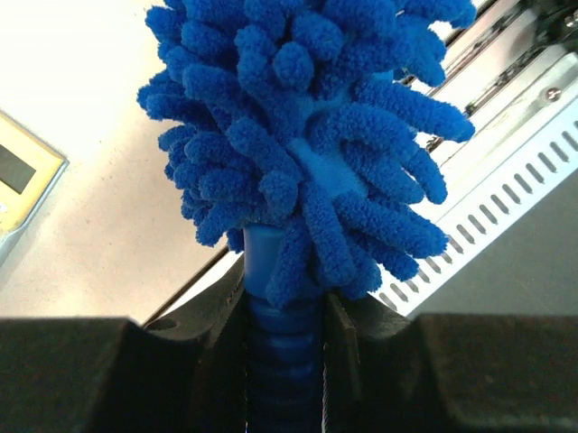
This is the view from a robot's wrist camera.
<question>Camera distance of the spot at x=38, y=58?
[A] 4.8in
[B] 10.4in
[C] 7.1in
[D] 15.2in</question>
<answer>[B] 10.4in</answer>
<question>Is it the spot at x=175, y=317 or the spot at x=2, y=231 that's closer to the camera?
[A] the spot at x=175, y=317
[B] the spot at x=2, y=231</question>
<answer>[A] the spot at x=175, y=317</answer>
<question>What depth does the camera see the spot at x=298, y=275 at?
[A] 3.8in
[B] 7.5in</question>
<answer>[A] 3.8in</answer>
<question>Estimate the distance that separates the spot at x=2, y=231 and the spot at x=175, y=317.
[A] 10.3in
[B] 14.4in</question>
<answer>[A] 10.3in</answer>
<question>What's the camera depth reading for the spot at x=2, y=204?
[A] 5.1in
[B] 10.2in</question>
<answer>[B] 10.2in</answer>
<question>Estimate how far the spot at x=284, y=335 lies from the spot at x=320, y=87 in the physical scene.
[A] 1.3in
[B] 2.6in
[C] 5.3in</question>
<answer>[B] 2.6in</answer>
